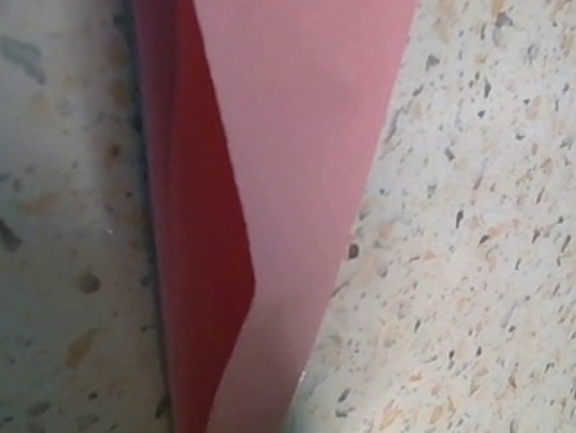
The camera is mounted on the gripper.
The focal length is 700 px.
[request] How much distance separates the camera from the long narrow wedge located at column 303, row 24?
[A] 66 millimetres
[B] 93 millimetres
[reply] A
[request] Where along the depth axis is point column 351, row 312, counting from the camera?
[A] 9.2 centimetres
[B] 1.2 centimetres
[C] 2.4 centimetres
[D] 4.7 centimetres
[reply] A
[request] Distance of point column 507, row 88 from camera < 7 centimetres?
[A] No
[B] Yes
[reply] A
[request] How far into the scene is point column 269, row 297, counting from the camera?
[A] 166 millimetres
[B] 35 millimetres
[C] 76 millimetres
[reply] C
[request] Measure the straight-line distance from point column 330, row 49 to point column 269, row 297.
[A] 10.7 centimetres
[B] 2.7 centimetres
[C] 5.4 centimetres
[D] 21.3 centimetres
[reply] B
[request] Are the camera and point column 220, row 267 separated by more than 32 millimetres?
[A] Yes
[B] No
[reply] A
